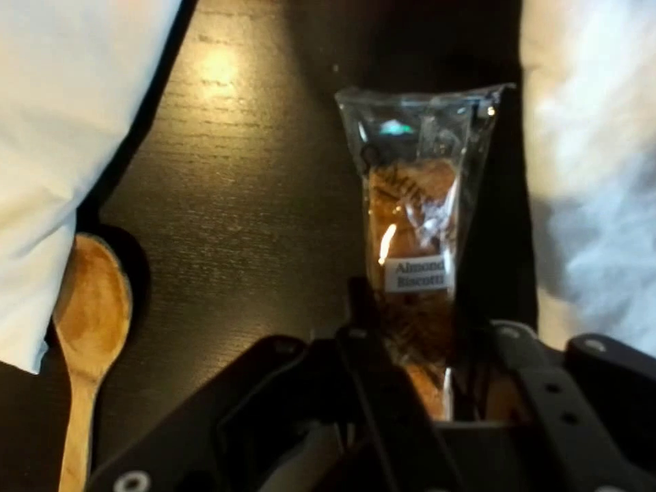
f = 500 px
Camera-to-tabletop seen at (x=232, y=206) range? Depth: 22.4 cm.
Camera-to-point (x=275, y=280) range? Depth: 23.5 cm.
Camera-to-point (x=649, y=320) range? Depth: 19.3 cm.
